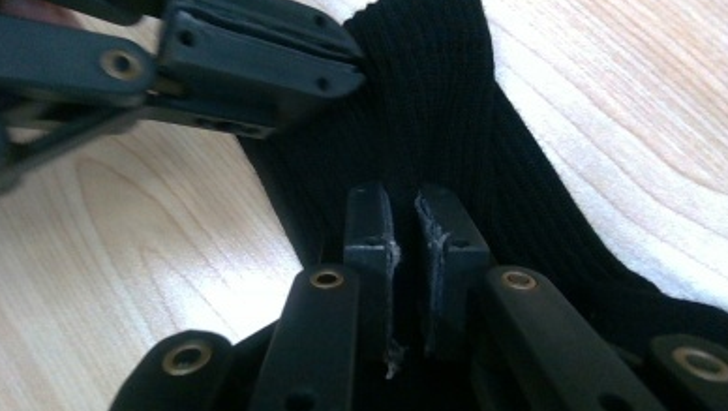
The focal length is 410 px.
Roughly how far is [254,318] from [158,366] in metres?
0.062

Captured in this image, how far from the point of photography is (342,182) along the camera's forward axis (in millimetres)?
103

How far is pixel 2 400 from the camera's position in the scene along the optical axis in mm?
120

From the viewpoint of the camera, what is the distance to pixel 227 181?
0.124 meters

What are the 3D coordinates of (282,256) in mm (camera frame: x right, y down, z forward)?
(-23, 15, 117)

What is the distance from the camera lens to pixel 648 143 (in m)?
0.113

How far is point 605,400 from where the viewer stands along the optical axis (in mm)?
47

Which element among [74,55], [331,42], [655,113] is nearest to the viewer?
[74,55]

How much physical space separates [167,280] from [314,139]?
2.46 inches

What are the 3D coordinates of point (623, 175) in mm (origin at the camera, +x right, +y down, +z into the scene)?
(71, -8, 112)

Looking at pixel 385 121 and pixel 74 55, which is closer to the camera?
pixel 74 55

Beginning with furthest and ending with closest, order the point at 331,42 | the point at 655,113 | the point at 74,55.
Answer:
1. the point at 655,113
2. the point at 331,42
3. the point at 74,55

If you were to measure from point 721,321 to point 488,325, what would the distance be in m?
0.060

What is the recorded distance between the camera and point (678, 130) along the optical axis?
11.3 centimetres

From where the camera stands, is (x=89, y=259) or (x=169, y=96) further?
(x=89, y=259)

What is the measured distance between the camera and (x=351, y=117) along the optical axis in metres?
0.103

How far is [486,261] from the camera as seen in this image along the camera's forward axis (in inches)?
2.84

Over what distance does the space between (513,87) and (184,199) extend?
105mm

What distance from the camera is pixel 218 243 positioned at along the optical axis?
0.121 metres

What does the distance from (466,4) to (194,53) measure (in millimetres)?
67

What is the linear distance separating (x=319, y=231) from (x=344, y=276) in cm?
3.4

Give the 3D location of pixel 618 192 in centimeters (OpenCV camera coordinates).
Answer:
(6.9, -0.4, 11.2)

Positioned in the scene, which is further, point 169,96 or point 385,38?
point 385,38
